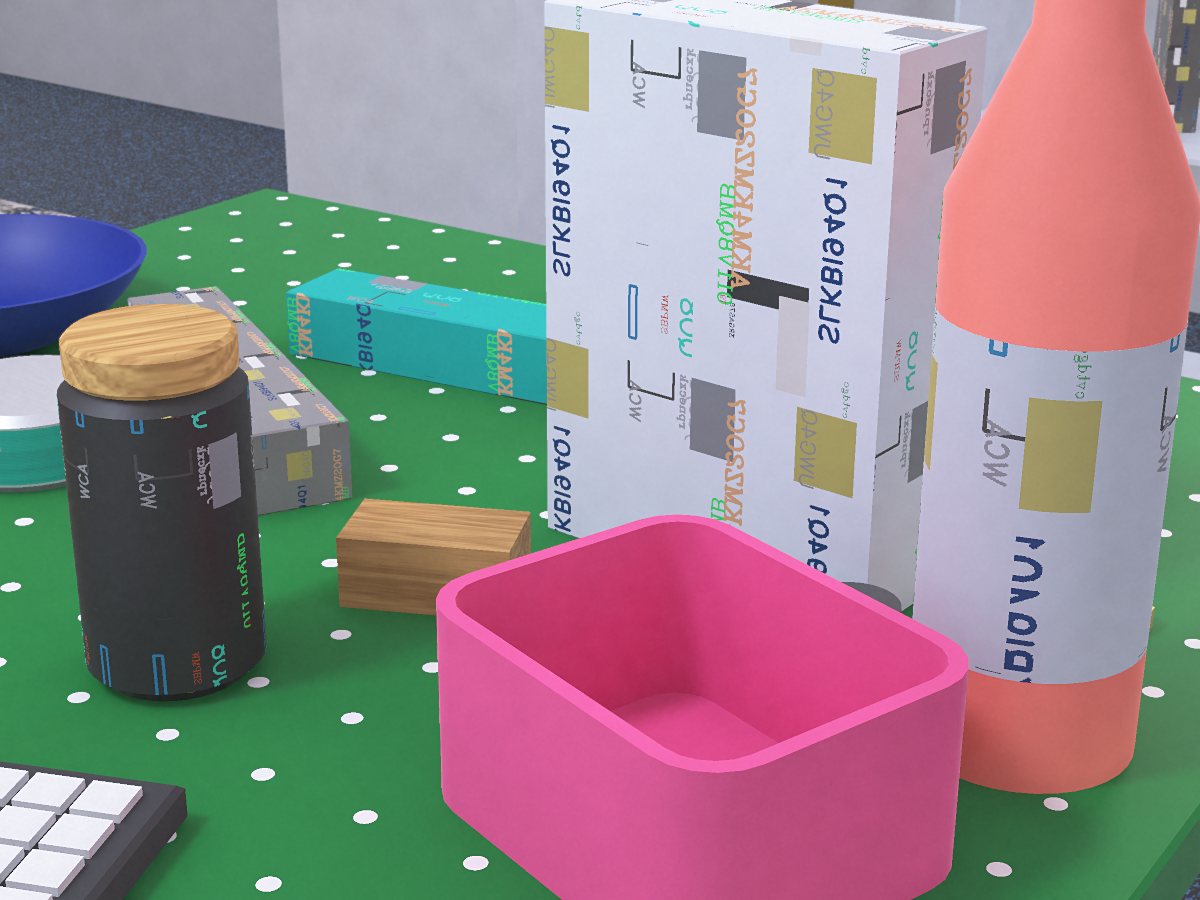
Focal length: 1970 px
### Could you estimate how far the spot at column 1177, row 248 is from the camera? Use a full sentence.
From the lens, the spot at column 1177, row 248 is about 57.1 cm away.

### How far back from the lens is the box near column 749, row 267? Use a full sentence.
The box near column 749, row 267 lies at roughly 70.9 cm from the camera.

### Which has the larger depth value, the jar near column 162, row 500 or the spot at column 552, row 243? Use a full sentence.
In this photo, of the jar near column 162, row 500 and the spot at column 552, row 243, the more distant one is the spot at column 552, row 243.

### What's the range from the camera to the bin near column 701, row 688? Use a full sentence.
The bin near column 701, row 688 sits 68.0 cm from the camera.

### For this image, determine the depth of the block near column 421, row 551. Use a full sentence.
The camera depth at the block near column 421, row 551 is 73.4 cm.

